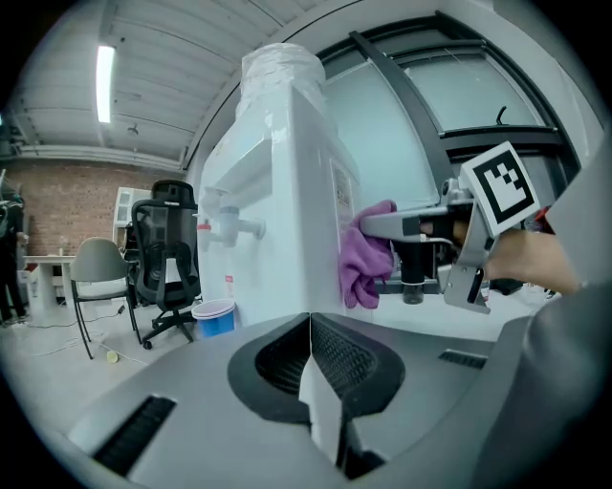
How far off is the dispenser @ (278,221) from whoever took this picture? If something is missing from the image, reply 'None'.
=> In camera coordinates, the dispenser @ (278,221) has a depth of 4.9 in.
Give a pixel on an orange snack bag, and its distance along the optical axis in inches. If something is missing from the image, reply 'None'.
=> None
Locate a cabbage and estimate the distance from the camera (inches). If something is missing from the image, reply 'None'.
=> None
